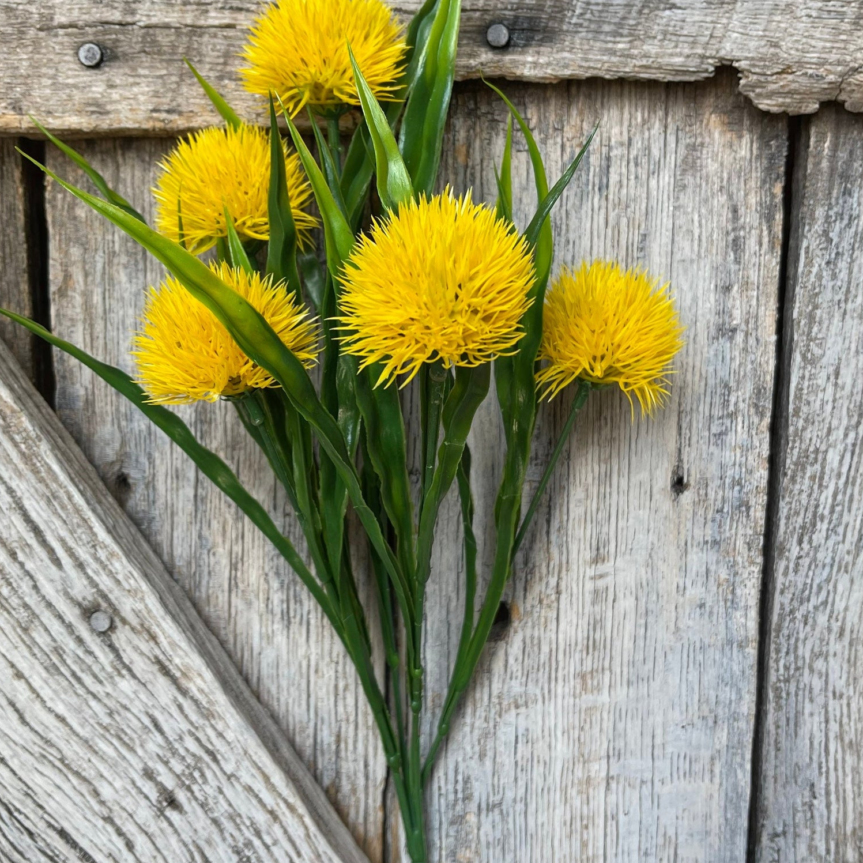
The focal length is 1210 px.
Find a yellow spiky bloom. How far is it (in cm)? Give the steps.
Pixel: (435, 288)
Endpoints: (342, 337), (523, 241)
Span in the image = √((523 - 342)² + (337 - 241)²) = 205 px
True span ≈ 6.4 cm
Depth = focal length × true span / span in the image = 1210 × 6.4 / 205 = 37.8 cm
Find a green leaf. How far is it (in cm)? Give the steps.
Pixel: (260, 354)
Endpoints: (51, 171), (409, 614)
Span in the image = √((409 - 51)² + (614 - 171)²) = 570 px
True span ≈ 18.5 cm
Depth = focal length × true span / span in the image = 1210 × 18.5 / 570 = 39.3 cm
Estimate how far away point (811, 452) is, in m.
0.479
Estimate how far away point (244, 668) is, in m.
0.493
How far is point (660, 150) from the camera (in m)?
0.466
